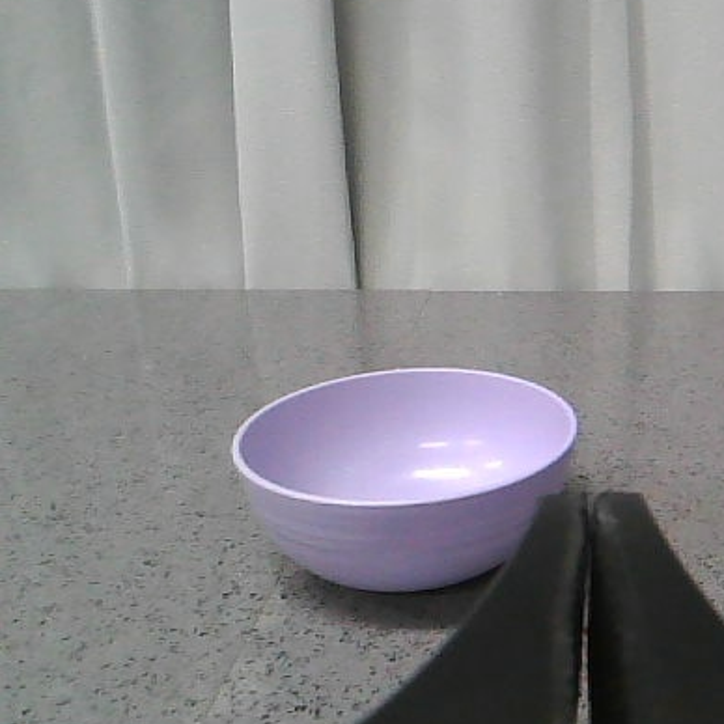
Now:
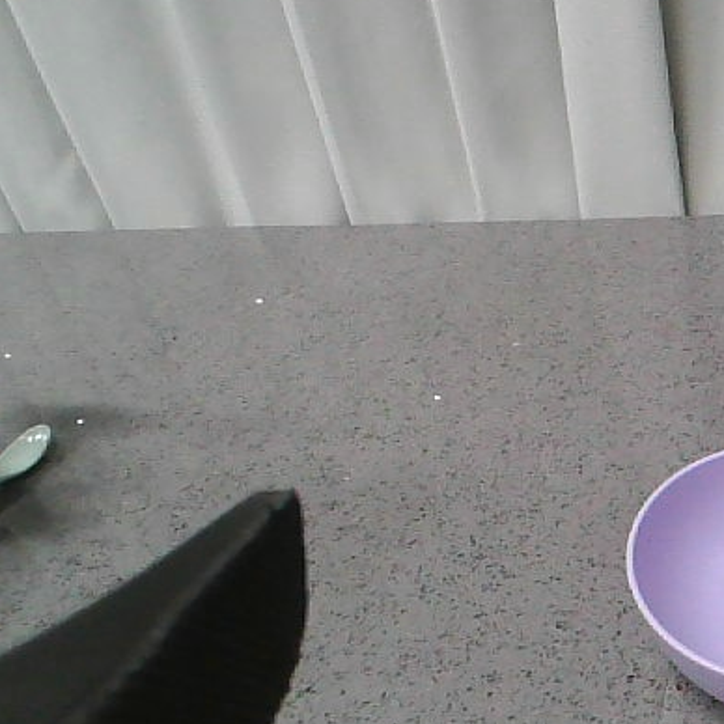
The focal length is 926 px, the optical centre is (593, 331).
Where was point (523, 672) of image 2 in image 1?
[91, 602]
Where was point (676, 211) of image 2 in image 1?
[347, 283]
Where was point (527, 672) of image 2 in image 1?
[96, 601]
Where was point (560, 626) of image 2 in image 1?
[149, 563]
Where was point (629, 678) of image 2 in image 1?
[226, 595]
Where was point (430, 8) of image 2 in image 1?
[96, 58]
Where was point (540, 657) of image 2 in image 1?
[116, 588]
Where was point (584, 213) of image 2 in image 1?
[249, 283]
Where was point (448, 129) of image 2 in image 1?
[102, 186]
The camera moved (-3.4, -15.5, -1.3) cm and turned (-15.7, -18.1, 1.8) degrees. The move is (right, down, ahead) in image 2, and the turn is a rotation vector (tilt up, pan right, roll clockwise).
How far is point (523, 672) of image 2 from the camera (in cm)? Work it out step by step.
Match in image 1: (91, 602)
Lens distortion: small
With the camera's turn undone = (91, 602) rotated by (15.7, 18.1, -1.8) degrees = (440, 334)
Disparity in y = 334 − 672 = -338 px
Pixels from centre = 334 − 331 = 3 px
Depth = (focal length × move down − pixels from centre × move ahead) / disparity = (926 × (-15.5) − 3 × (-1.3)) / (-338) = (-14353 − (-3.9)) / (-338) = -14349.1 / (-338) = 42.5 cm
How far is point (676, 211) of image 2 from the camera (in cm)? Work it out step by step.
Match in image 1: (347, 283)
Lens distortion: small
With the camera's turn undone = (347, 283) rotated by (15.7, 18.1, -1.8) degrees = (637, 26)
Disparity in y = 26 − 211 = -185 px
Pixels from centre = 26 − 331 = -305 px
Depth = (focal length × move down − pixels from centre × move ahead) / disparity = (926 × (-15.5) − (-305) × (-1.3)) / (-185) = (-14353 − 396.5) / (-185) = -14749.5 / (-185) = 79.7 cm
